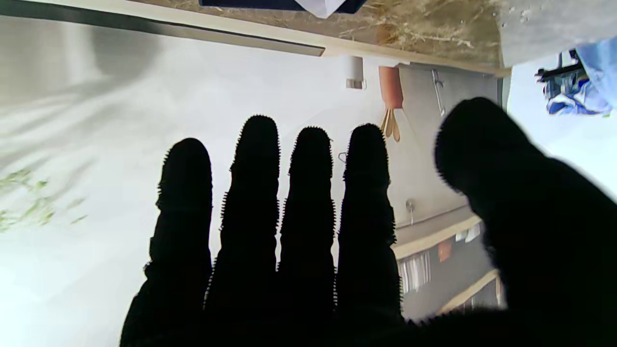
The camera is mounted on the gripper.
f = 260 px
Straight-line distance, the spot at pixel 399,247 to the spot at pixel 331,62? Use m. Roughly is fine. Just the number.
0.44
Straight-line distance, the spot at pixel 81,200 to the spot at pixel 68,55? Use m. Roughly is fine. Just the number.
0.18
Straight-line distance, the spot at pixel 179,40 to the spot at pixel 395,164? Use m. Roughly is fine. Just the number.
0.50
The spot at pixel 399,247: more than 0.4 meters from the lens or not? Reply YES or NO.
YES
